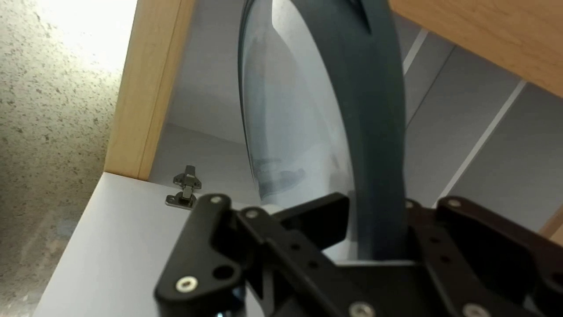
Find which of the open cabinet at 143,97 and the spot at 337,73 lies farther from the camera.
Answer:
I think the open cabinet at 143,97.
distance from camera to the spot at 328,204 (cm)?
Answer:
Depth: 13 centimeters.
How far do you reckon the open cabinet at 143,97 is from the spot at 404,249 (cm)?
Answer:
46 centimeters
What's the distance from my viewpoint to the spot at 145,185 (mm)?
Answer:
I'd estimate 525 millimeters.
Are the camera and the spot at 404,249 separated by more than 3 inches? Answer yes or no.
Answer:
yes
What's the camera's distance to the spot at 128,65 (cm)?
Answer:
Depth: 44 centimeters.
